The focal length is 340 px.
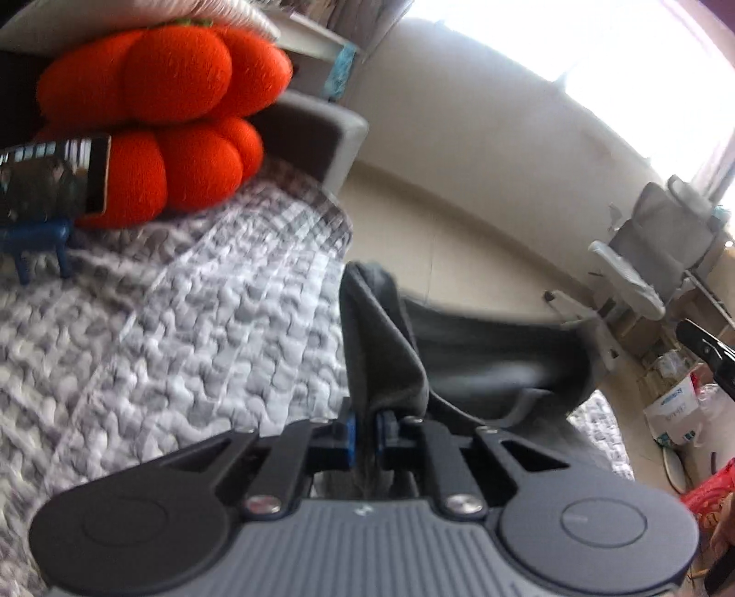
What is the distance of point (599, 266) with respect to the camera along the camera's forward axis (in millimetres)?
1253

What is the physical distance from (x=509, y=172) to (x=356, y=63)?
1.047 meters

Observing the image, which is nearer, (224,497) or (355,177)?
(224,497)

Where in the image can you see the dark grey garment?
(381, 349)

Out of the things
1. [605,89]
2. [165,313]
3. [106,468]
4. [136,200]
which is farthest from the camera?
[605,89]

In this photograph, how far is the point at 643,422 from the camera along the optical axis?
1.263m

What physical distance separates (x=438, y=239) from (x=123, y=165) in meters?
1.533

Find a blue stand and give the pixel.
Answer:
[40, 236]

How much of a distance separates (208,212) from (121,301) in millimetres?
177

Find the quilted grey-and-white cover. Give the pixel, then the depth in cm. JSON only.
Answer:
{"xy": [183, 358], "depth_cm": 23.0}

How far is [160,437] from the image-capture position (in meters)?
0.183

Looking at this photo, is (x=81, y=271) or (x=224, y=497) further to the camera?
(x=81, y=271)

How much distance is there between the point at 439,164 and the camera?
5.869ft

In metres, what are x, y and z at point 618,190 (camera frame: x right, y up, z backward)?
(1.568, 0.829, -1.573)

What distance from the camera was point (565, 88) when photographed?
52.96 inches

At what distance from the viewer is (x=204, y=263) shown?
1.034 feet

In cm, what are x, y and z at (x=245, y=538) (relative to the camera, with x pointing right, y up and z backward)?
(-2.1, -3.9, -5.2)

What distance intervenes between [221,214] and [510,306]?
1334 millimetres

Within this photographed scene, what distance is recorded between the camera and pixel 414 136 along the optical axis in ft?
5.637

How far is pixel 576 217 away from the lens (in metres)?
1.754
